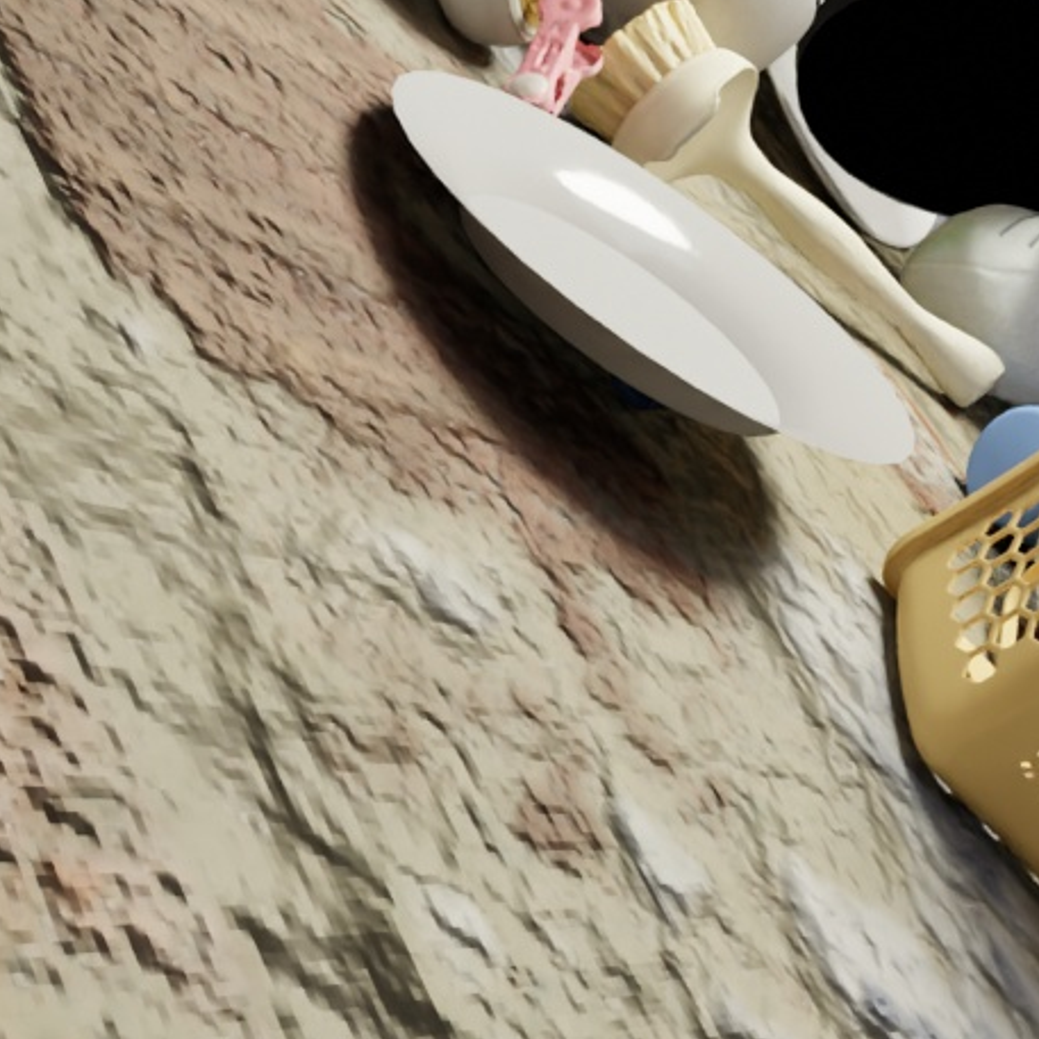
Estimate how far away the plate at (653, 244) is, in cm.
57.7
